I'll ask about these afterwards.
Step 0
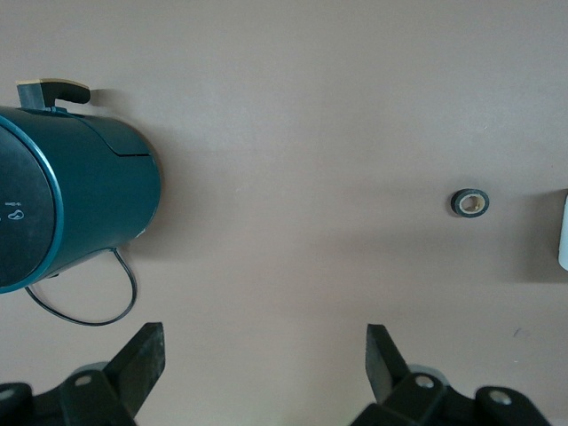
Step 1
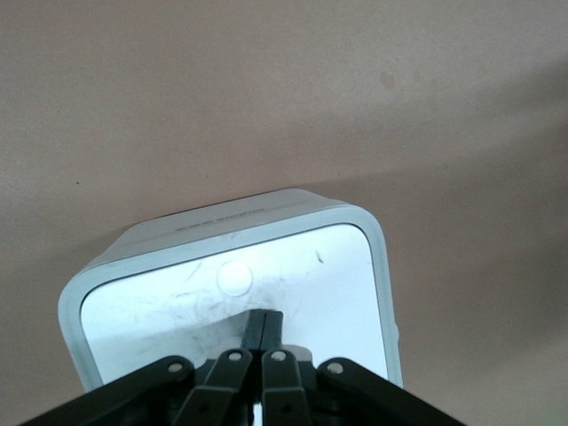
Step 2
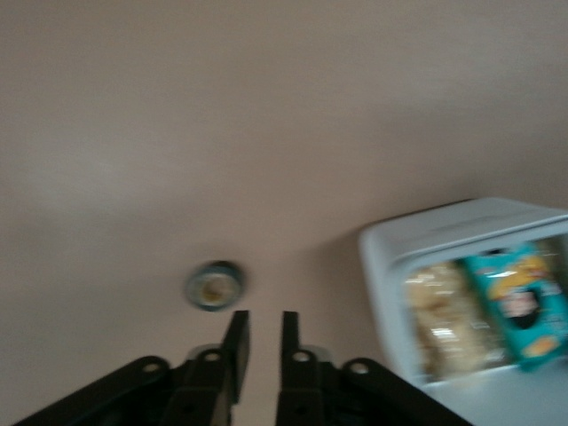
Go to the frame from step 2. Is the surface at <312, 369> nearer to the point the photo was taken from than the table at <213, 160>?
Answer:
Yep.
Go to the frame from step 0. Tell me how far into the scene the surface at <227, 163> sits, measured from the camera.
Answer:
About 23.7 in.
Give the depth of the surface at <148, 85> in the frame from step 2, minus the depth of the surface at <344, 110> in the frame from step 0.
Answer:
-10.2 in.
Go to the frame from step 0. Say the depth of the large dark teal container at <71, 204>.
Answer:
About 15.5 in.
